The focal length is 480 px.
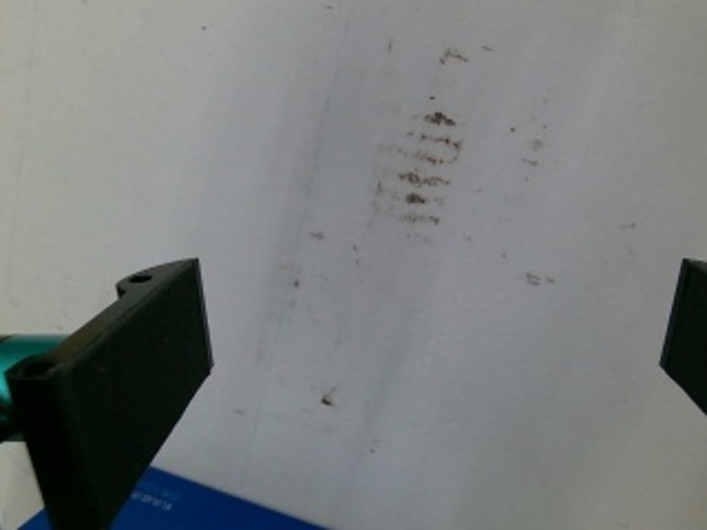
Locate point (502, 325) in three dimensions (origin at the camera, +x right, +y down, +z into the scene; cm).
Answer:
(8.7, 3.5, 27.2)

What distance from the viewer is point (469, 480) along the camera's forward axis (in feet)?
0.955

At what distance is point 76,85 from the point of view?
0.967ft

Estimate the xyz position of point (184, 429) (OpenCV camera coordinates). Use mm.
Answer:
(-108, 107, 319)

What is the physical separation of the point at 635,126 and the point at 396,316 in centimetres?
16.7

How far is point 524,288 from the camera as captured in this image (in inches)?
10.48

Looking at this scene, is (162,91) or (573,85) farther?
(162,91)

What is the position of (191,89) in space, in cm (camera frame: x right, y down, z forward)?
(-9.3, -10.1, 28.3)

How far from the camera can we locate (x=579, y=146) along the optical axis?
9.78 inches

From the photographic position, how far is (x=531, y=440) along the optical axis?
280 millimetres

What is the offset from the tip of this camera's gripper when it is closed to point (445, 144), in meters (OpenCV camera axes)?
(0.032, -0.073, 0.150)

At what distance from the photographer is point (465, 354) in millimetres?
279

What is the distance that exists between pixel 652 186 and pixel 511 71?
3.87 inches

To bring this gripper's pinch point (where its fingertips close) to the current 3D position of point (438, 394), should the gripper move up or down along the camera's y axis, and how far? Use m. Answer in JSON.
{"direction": "down", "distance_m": 0.072}

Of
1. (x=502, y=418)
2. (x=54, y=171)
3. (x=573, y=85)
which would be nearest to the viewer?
(x=573, y=85)

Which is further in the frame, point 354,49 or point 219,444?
point 219,444

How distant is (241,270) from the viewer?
0.295 m

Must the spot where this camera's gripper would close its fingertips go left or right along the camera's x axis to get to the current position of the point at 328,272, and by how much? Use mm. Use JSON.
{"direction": "left", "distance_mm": 34}

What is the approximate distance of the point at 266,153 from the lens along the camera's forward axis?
0.920 ft

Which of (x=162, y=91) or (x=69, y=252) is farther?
(x=69, y=252)

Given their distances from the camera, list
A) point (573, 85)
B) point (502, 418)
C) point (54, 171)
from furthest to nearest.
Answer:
point (54, 171) → point (502, 418) → point (573, 85)

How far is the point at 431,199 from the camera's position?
26.8 cm

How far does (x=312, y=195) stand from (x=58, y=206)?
162 mm

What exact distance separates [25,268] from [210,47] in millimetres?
185

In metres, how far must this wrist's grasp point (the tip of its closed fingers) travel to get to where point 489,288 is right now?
0.169

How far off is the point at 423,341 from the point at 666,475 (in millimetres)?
166
